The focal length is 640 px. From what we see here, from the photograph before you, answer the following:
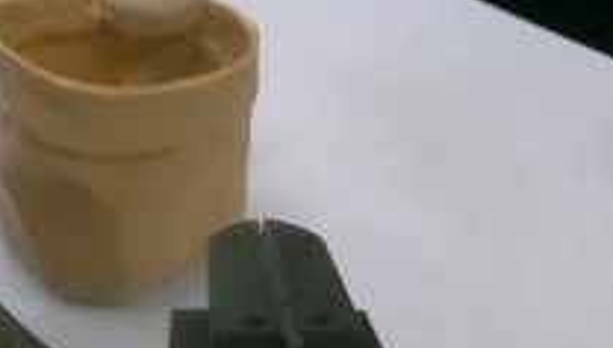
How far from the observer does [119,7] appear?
0.186 metres

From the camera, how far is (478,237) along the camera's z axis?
0.920 ft

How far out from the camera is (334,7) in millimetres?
446

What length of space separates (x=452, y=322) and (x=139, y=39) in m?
0.145

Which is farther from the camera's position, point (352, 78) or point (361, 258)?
point (352, 78)

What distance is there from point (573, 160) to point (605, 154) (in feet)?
0.092

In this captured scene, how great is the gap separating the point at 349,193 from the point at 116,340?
12.9 cm

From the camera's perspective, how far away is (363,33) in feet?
1.390

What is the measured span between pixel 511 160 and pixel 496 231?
0.065m

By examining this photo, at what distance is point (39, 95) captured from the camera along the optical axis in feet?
0.471

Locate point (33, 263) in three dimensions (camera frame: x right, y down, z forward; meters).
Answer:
(-0.082, 0.027, 0.181)

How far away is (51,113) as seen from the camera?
14.5 cm

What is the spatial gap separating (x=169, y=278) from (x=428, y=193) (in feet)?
0.462

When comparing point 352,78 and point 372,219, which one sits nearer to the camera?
point 372,219

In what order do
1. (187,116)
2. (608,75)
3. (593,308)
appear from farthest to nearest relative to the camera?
1. (608,75)
2. (593,308)
3. (187,116)

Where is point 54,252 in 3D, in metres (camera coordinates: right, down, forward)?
(-0.072, 0.022, 0.173)

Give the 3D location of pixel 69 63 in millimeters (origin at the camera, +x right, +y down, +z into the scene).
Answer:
(-75, -35, 196)

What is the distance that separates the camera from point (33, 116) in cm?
14.7

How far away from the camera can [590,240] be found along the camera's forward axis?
0.999 ft

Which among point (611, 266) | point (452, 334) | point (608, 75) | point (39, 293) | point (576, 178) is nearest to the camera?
point (39, 293)

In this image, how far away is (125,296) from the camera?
18.7 centimetres

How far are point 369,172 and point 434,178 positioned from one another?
3.2 centimetres

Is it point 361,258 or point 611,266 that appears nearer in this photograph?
point 361,258
